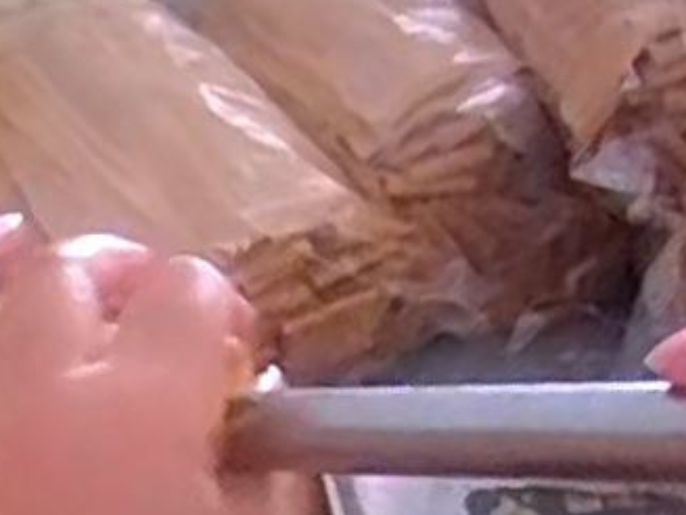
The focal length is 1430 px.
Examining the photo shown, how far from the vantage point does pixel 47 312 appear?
12.58 inches

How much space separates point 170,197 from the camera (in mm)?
1103

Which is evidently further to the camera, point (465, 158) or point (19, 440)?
point (465, 158)

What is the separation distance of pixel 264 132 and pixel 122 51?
144mm

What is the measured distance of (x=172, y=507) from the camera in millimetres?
300

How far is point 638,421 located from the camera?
0.276 meters

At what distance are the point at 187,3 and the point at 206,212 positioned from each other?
42.2cm

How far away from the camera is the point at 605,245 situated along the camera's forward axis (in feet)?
4.143

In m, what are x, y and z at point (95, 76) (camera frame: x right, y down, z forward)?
(-0.204, -0.149, 1.162)

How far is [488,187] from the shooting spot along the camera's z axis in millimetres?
1182

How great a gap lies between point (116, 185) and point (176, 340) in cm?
81.2

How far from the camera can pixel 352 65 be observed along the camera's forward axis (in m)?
1.229

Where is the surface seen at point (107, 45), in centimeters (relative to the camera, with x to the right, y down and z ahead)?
(-19.8, -17.9, 118.6)

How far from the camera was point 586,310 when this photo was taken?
1.310 metres

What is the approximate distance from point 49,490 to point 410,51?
3.127 ft

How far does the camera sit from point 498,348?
1.350 meters

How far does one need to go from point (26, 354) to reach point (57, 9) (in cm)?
94.4

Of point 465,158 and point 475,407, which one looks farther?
point 465,158

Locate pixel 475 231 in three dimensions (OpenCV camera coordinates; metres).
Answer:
(0.110, -0.023, 1.227)

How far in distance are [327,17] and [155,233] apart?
29.1 cm
